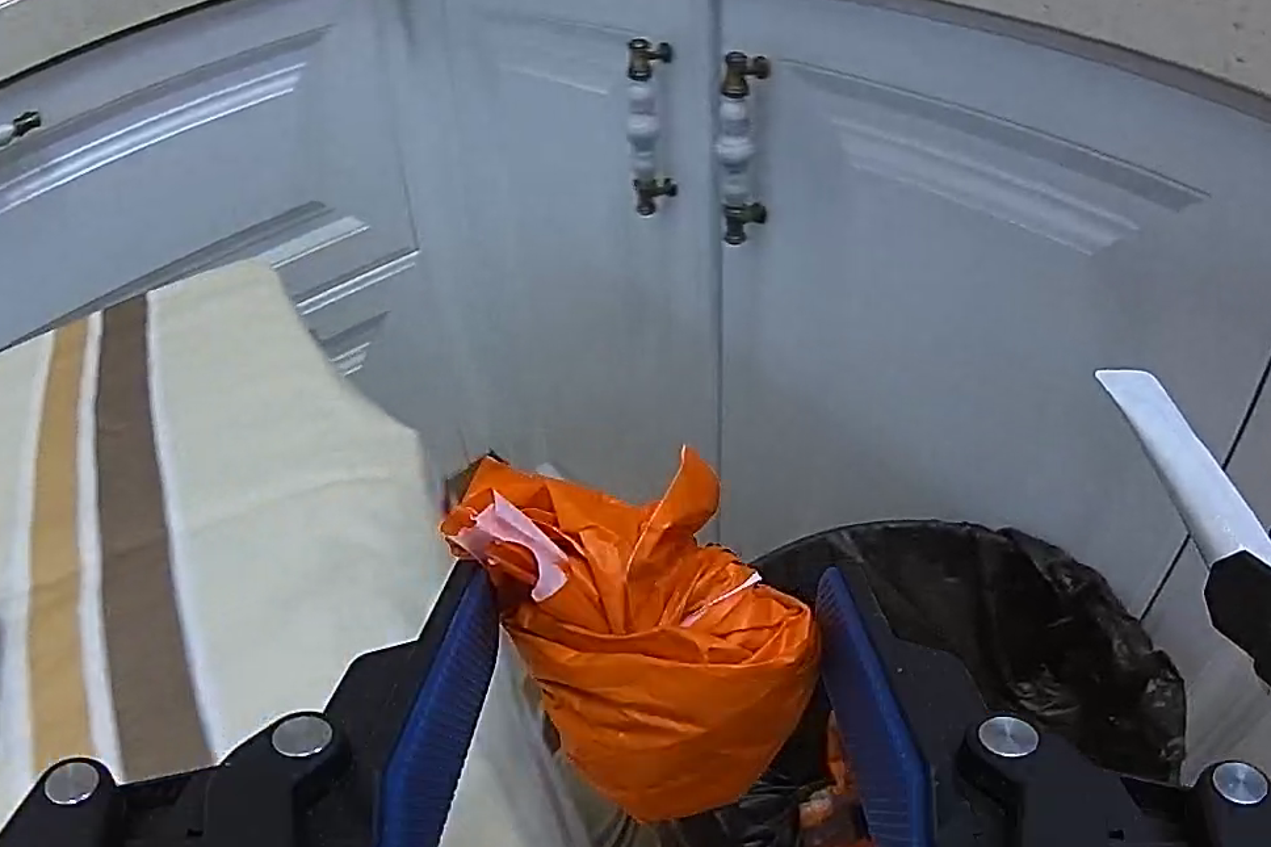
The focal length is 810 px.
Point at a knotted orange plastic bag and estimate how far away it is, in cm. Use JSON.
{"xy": [668, 662], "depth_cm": 10.1}
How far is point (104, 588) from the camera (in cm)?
21.3
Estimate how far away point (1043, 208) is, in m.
0.34
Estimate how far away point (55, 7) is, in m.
0.45
